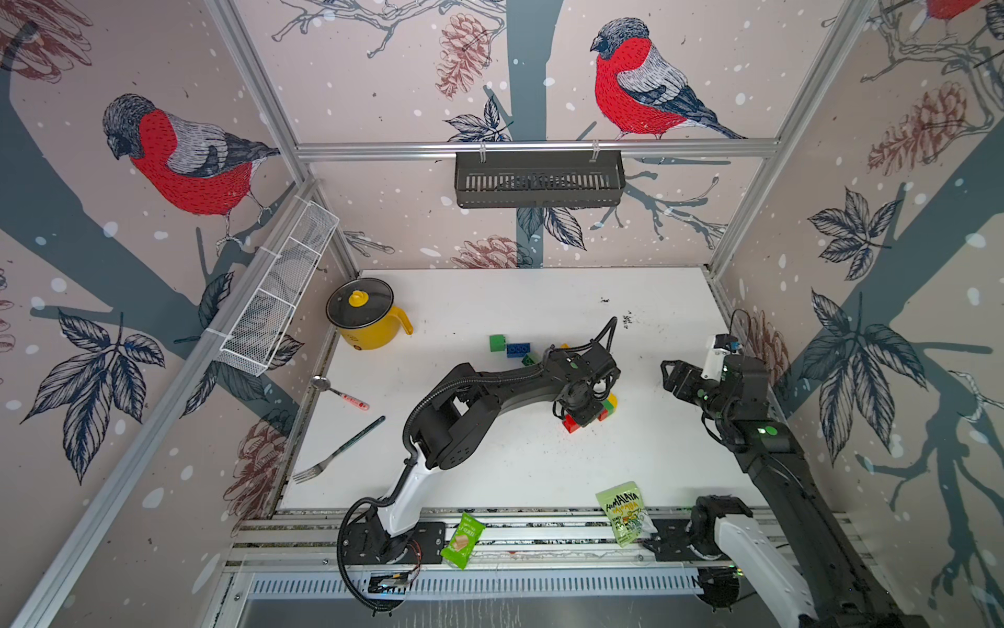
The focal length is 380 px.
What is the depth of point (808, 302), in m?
0.833
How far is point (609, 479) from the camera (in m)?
0.831
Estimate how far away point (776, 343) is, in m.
0.970
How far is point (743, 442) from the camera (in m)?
0.564
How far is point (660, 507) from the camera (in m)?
0.806
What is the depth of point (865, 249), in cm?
69.1
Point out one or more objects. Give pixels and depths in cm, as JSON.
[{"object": "small green snack packet", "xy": [466, 536], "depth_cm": 74.5}, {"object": "yellow pot with black lid", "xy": [363, 311], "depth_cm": 100.8}, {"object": "large green snack bag", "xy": [623, 504], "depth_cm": 78.4}, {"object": "black hanging wire basket", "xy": [483, 179], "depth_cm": 95.5}, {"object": "white wire mesh basket", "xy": [289, 273], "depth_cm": 94.9}]
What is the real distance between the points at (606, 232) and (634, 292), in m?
0.206
